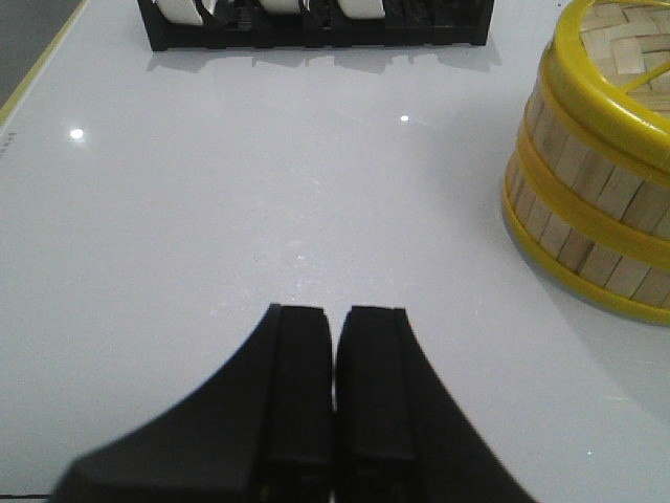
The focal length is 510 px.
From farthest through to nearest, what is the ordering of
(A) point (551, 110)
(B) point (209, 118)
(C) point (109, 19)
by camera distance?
(C) point (109, 19)
(B) point (209, 118)
(A) point (551, 110)

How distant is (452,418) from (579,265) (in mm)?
323

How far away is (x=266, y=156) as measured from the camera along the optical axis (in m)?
0.492

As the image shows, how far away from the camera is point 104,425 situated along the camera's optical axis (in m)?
0.319

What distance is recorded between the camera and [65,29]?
26.80 inches

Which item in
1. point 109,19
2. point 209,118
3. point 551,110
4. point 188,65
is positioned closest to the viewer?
point 551,110

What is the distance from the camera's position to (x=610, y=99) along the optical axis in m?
0.300

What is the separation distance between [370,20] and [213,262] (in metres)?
0.373

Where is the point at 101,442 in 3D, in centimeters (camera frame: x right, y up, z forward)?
(-14.2, -12.9, 31.2)

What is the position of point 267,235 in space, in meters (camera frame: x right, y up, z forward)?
(-0.056, -0.006, 0.423)

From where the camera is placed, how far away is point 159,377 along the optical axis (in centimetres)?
34.0

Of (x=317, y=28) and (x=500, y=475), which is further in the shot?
(x=317, y=28)

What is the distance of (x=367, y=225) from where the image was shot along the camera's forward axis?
1.408 feet

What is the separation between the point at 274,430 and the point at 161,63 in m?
0.612

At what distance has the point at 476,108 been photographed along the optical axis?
0.539 m

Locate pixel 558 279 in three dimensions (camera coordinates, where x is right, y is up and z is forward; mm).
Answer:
(165, -38, 383)

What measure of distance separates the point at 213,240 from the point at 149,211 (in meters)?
0.070

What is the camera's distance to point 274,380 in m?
0.087

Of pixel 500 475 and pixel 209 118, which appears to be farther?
pixel 209 118

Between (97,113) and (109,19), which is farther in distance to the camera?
(109,19)

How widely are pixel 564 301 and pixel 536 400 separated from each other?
0.084m

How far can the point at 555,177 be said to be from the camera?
35.1 cm

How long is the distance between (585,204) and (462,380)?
140 millimetres
